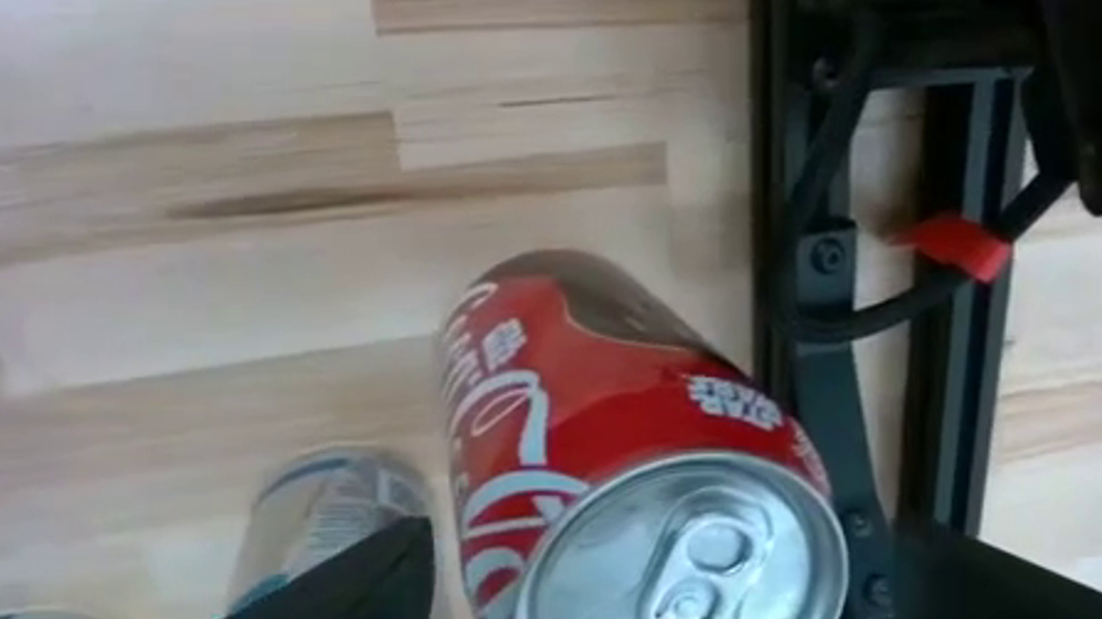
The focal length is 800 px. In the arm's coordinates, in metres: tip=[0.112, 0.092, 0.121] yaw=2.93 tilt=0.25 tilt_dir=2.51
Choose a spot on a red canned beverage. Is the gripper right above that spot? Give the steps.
Red canned beverage: at (644, 538)
Going straight down, the gripper lands at: (657, 518)
Error right in the picture ≈ -0.001 m
Error up in the picture ≈ -0.003 m
Picture right, in the arm's axes = (cos(yaw), sin(yaw)) = (cos(2.93), sin(2.93)) = (-0.978, 0.210)
Picture up, in the arm's axes = (-sin(yaw), cos(yaw)) = (-0.210, -0.978)
Move = error right × picture right + error up × picture up = -0.001 × (-0.978, 0.210) + (-0.003) × (-0.210, -0.978) = (0.002, 0.003) m
Goal = tip + move = (0.112, 0.092) + (0.002, 0.003) = (0.114, 0.095) m
Distance to move = √(0.002² + 0.003²) = 0.004 m
Lined up (within 0.02 m)? 0.004 < 0.02, so yes
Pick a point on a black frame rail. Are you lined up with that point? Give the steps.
Black frame rail: at (799, 277)
Going straight down, the gripper lands at: (657, 518)
Error right in the picture ≈ 0.069 m
Error up in the picture ≈ 0.005 m
Picture right, in the arm's axes = (cos(yaw), sin(yaw)) = (cos(2.93), sin(2.93)) = (-0.978, 0.210)
Picture up, in the arm's axes = (-sin(yaw), cos(yaw)) = (-0.210, -0.978)
Move = error right × picture right + error up × picture up = 0.069 × (-0.978, 0.210) + 0.005 × (-0.210, -0.978) = (-0.069, 0.010) m
Goal = tip + move = (0.112, 0.092) + (-0.069, 0.010) = (0.043, 0.102) m
Distance to move = √((-0.069)² + 0.010²) = 0.070 m
Lined up (within 0.02 m)? 0.070 ≥ 0.02, so no
